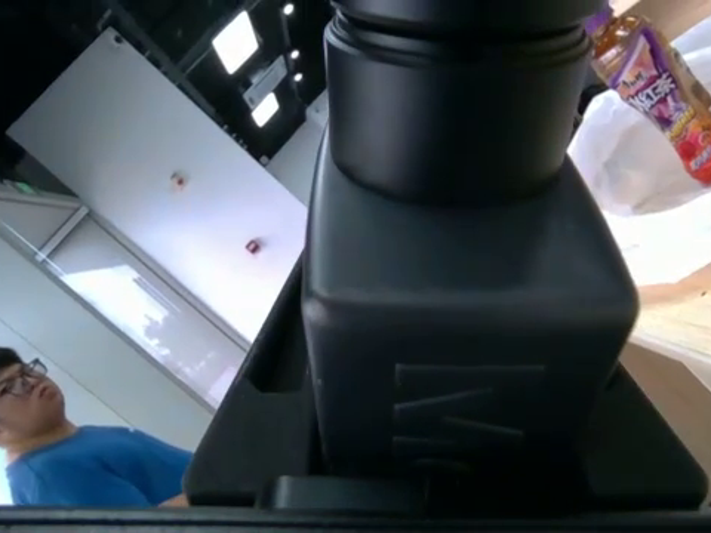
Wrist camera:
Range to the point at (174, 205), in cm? 349
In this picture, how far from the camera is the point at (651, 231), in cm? 45
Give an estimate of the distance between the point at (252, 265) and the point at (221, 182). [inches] 25
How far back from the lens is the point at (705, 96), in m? 0.46
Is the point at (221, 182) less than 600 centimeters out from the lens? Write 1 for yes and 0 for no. 1
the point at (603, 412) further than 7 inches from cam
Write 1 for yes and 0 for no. 0
